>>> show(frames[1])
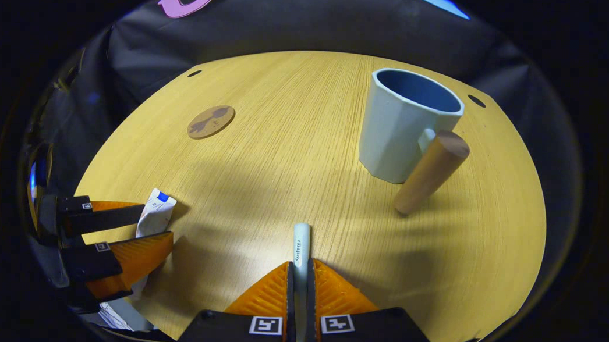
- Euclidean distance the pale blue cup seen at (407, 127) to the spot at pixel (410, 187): 1.9 in
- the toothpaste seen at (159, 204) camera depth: 6.1 in
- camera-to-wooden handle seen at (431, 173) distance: 3.5 in
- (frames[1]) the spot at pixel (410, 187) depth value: 4.5 in
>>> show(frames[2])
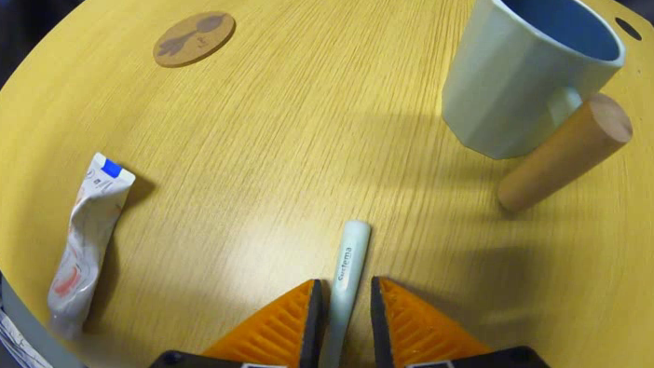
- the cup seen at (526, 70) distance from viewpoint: 3.8 in
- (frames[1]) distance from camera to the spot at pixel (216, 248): 5.9 in
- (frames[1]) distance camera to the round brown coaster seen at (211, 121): 10.5 in
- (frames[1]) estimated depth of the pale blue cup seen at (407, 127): 4.5 in
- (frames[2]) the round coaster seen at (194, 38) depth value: 9.1 in
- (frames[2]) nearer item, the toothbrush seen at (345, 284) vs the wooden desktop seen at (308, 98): the toothbrush
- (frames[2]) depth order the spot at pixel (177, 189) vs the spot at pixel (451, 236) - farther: the spot at pixel (177, 189)
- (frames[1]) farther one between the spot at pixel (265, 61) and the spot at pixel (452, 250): the spot at pixel (265, 61)
